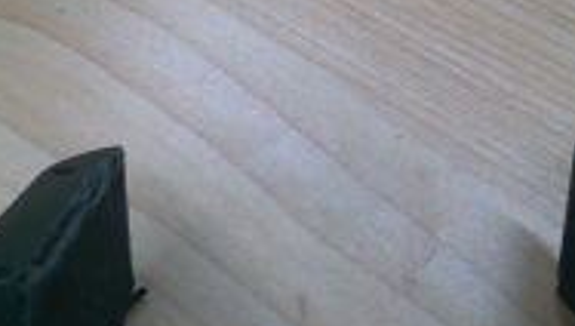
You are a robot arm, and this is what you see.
- point (453, 161) depth value (mm): 115
- measured distance point (312, 216) to point (561, 66) (mm): 56
- point (167, 170) camera range (mm): 115
- point (376, 238) depth estimate (mm): 109
- point (133, 170) camera depth (mm): 115
- depth to point (312, 216) (mm): 111
